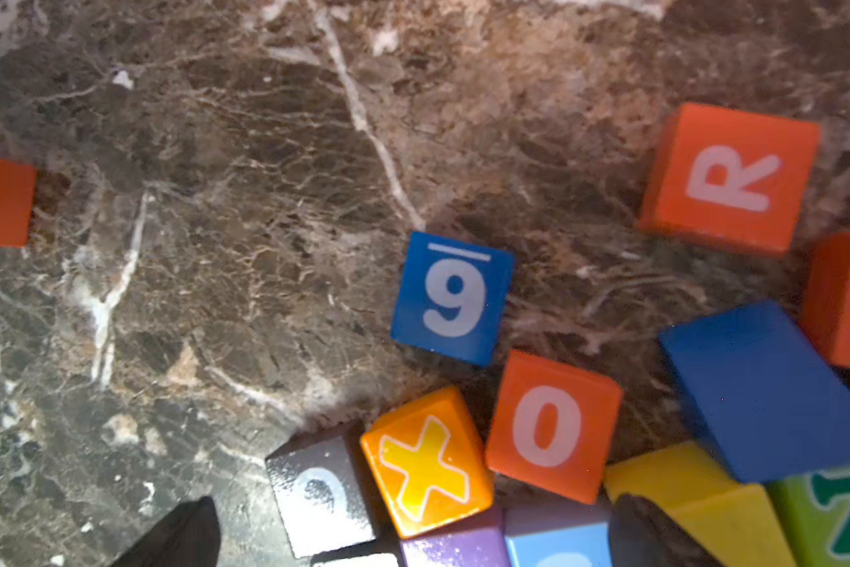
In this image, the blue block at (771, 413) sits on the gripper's right.
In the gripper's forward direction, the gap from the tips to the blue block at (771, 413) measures 1.4 centimeters.
